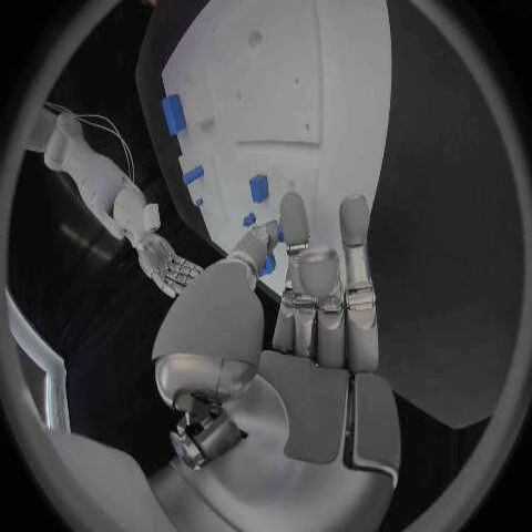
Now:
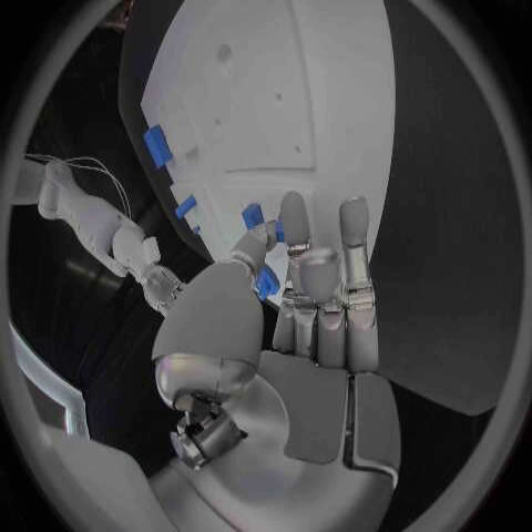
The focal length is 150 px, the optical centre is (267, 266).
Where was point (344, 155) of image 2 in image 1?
[347, 138]
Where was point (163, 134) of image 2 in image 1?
[180, 103]
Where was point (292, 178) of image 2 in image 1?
[299, 155]
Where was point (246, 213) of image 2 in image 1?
[253, 182]
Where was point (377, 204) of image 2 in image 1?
[374, 185]
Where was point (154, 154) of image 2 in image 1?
[168, 122]
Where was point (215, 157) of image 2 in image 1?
[229, 129]
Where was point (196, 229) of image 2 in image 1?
[199, 203]
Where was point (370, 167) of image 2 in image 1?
[369, 151]
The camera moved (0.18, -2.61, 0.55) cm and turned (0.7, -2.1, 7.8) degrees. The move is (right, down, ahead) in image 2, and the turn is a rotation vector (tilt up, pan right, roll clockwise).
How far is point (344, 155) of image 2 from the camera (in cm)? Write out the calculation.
Match in image 1: (347, 138)
Lens distortion: too large to triangulate
Depth by eye ~ 8.4 cm
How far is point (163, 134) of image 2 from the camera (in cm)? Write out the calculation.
Match in image 1: (180, 103)
Lens distortion: too large to triangulate
Depth by eye ~ 18.4 cm
